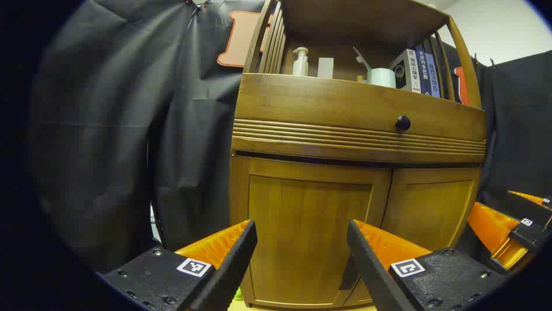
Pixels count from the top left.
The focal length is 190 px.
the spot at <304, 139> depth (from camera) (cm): 27.7
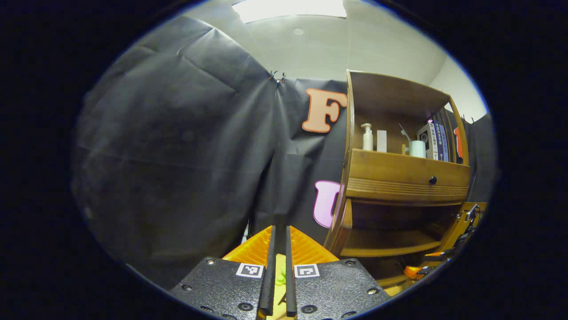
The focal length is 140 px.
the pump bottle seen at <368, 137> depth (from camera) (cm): 52.1
